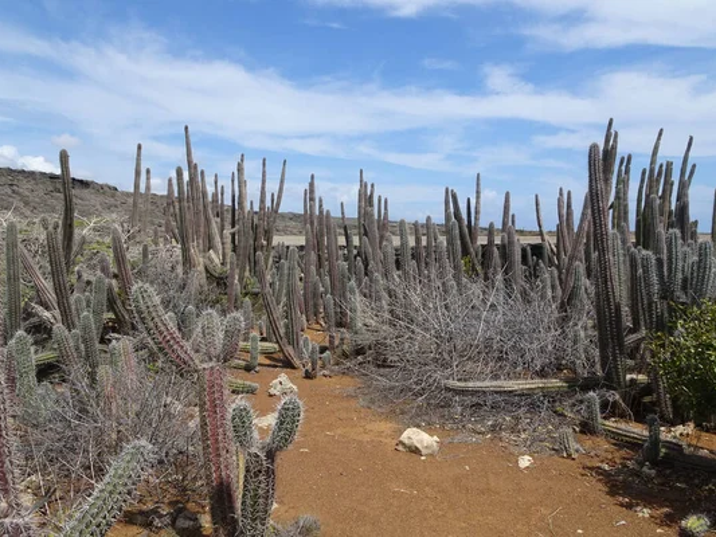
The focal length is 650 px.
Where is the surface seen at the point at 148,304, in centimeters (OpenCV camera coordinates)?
(-107, 18, 329)

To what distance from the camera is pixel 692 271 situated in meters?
6.16

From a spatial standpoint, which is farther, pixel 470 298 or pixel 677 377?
pixel 470 298

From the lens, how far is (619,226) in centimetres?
839

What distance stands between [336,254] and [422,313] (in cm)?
315

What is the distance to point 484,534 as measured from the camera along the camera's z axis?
3.91 meters

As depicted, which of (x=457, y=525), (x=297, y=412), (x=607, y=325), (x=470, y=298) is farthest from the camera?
(x=470, y=298)

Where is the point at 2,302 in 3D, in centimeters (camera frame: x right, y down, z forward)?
(-142, 14, 256)

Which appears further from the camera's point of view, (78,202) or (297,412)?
(78,202)

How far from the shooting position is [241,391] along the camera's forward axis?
6472mm

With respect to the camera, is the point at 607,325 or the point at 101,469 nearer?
the point at 101,469

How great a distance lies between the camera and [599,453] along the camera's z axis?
5164 mm

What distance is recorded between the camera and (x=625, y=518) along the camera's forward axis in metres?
4.11

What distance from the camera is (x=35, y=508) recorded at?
2.36 meters

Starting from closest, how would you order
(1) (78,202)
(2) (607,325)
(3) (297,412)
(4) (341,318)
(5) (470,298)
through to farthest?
(3) (297,412)
(2) (607,325)
(5) (470,298)
(4) (341,318)
(1) (78,202)

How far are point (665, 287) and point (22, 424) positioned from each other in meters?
5.50

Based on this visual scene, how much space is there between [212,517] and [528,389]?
340 centimetres

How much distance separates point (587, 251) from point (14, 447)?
7835 mm

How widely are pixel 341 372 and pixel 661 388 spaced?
3.66m

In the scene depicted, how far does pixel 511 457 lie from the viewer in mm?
5143

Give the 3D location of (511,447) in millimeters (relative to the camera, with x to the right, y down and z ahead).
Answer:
(1255, 1471, 5328)

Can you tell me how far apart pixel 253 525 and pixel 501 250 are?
7.47 m

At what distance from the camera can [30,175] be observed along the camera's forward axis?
1023 inches
